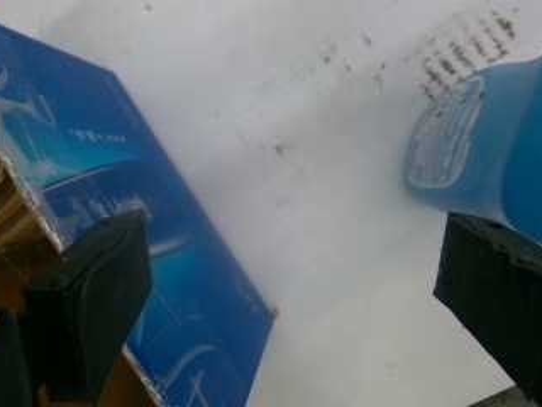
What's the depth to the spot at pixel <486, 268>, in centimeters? 8.2 centimeters.
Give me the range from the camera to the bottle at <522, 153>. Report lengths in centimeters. 12.6 centimeters.
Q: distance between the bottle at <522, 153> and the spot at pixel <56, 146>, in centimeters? 19.4 centimeters.
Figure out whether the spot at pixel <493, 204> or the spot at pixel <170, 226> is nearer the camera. The spot at pixel <493, 204>.
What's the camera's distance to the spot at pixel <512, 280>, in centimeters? 7.5 centimeters.
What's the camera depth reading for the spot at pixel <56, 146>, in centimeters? 17.2 centimeters.
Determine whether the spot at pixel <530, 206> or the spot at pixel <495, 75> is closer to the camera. The spot at pixel <530, 206>.
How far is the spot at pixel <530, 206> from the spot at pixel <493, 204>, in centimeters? 1.2 centimeters.
